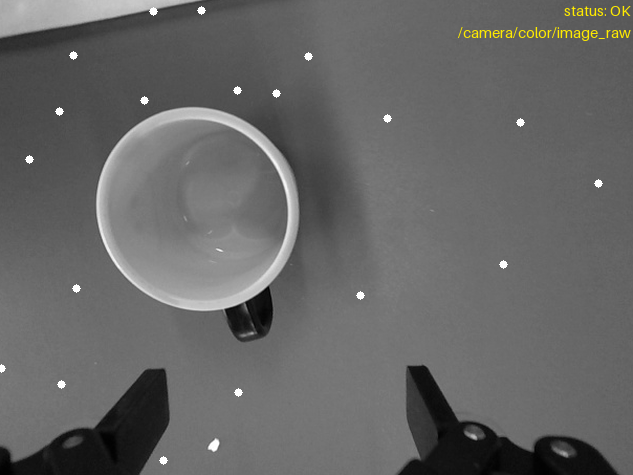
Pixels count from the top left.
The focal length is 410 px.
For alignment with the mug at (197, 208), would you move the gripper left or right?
left
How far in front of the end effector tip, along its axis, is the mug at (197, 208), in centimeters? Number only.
11.8
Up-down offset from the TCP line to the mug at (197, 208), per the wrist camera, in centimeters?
up: 5.8
